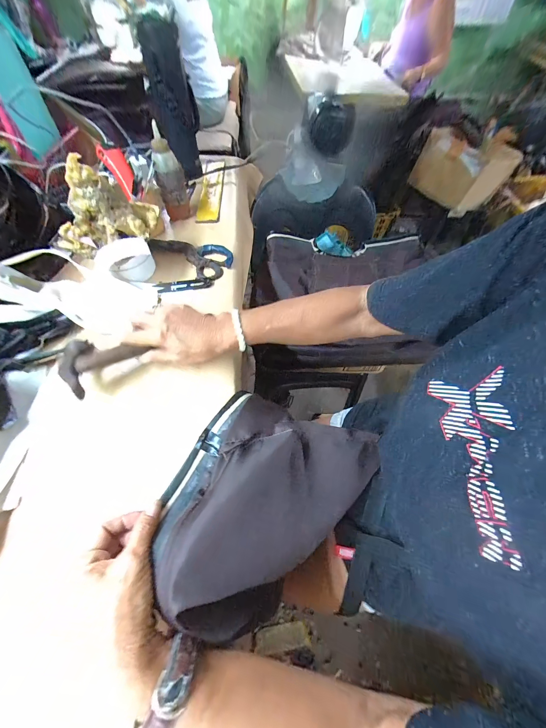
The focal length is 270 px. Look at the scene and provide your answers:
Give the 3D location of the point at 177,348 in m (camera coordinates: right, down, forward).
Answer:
(-0.115, -0.019, 0.321)

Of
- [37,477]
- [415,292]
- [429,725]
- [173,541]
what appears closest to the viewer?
[429,725]

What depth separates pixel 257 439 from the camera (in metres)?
0.30

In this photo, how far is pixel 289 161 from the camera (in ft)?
2.41

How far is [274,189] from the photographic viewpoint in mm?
726

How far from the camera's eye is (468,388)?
0.21 meters

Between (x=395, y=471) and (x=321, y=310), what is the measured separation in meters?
0.20

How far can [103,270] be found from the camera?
0.40 meters

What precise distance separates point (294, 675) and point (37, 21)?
2.86 m

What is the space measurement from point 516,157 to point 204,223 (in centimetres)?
156.8

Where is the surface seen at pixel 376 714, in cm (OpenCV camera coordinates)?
(7.7, 26.3, 19.9)

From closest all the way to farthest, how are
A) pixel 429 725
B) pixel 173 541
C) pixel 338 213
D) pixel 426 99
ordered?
1. pixel 429 725
2. pixel 173 541
3. pixel 338 213
4. pixel 426 99

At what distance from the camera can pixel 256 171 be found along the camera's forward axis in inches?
30.50

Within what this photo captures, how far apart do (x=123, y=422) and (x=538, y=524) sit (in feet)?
1.33

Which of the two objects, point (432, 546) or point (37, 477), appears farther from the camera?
point (37, 477)

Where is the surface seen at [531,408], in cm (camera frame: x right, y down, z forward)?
(16.0, 2.8, 16.4)

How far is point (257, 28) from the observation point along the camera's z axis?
1531 millimetres

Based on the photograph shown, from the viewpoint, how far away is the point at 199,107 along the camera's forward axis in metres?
1.59

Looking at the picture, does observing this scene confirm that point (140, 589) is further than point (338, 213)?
No

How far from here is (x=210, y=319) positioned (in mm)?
336

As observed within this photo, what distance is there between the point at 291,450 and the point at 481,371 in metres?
0.19

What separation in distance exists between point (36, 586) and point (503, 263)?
515 millimetres

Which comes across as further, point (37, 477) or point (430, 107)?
point (430, 107)
